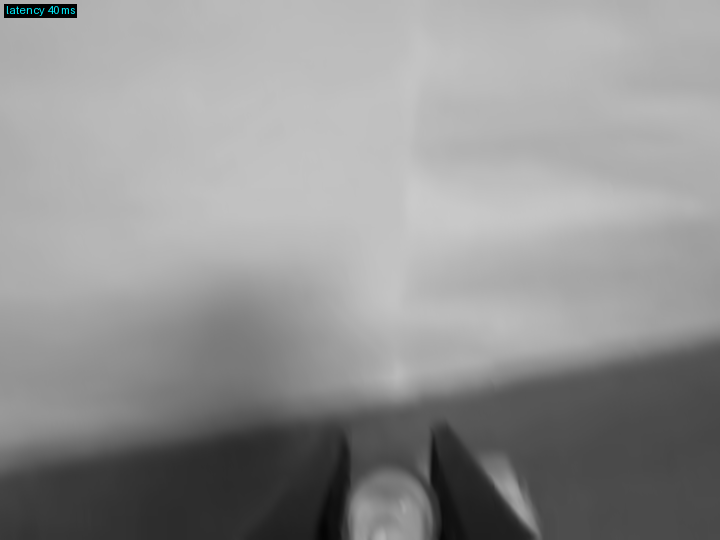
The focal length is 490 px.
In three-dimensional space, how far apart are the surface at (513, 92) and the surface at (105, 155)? 266 millimeters
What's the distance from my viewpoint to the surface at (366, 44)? 287 millimeters
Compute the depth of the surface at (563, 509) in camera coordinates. 443 millimeters
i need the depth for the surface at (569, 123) 347 millimeters
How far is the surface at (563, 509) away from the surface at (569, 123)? 349 millimeters
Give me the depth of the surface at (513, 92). 322 millimeters
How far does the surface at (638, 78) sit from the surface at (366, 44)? 196 millimeters
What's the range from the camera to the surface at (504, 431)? 503 millimeters
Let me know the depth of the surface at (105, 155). 310 millimeters
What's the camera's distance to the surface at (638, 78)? 329 millimeters
